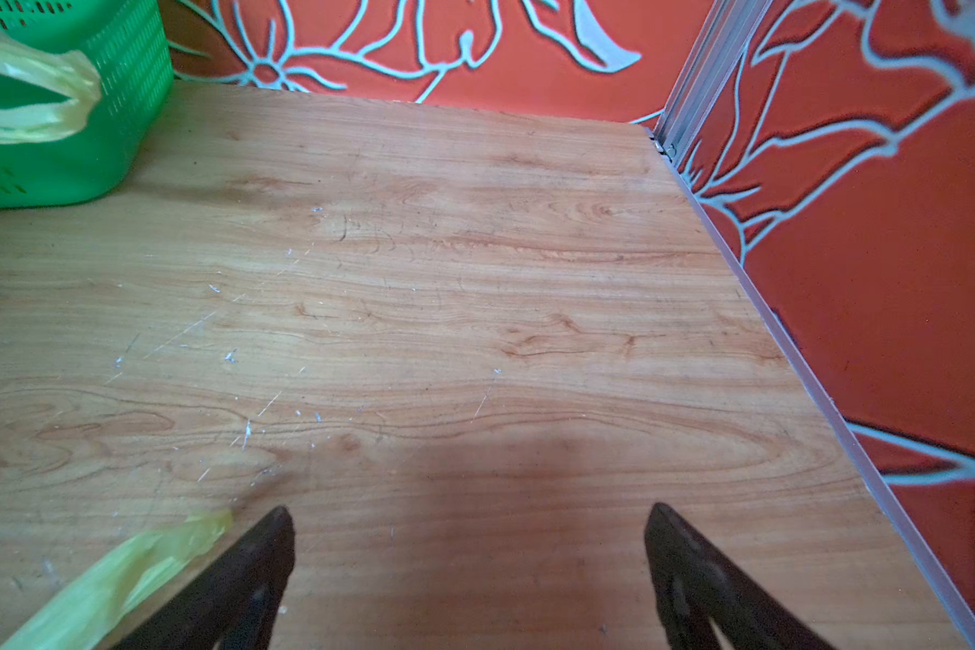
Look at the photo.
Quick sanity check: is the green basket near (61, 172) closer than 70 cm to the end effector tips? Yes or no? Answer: yes
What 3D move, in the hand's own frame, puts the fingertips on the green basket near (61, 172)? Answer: 25.3 cm to the left / 6.2 cm up / 17.1 cm forward
